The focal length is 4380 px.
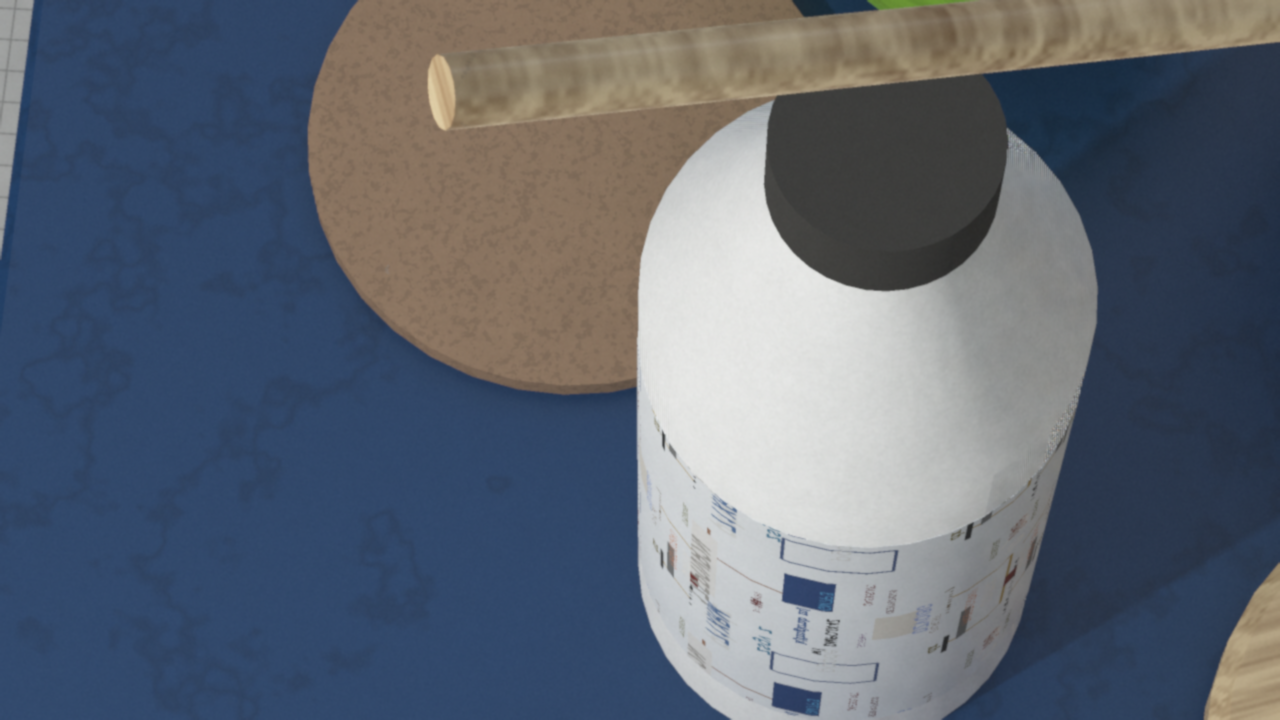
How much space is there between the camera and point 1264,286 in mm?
712

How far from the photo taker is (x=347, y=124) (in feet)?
2.35

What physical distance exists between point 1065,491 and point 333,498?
0.383 feet

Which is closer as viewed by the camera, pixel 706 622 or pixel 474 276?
pixel 706 622

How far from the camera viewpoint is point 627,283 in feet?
2.32

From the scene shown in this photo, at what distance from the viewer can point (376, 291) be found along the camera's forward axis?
2.320 ft

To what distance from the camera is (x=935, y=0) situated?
27.07 inches

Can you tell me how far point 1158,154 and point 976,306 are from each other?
16.6cm

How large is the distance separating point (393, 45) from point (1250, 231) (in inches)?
5.67

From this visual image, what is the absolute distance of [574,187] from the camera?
0.71 m

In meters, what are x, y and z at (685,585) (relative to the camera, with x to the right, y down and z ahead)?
(0.007, 0.033, 0.644)

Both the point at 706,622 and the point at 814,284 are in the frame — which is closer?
the point at 814,284

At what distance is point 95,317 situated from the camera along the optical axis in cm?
71.0

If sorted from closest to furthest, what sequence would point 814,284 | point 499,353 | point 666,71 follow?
point 666,71 → point 814,284 → point 499,353

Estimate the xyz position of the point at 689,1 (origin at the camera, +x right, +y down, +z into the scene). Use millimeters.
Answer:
(8, -59, 726)

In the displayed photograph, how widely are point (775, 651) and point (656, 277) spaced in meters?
0.08

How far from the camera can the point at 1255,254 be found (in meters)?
0.71
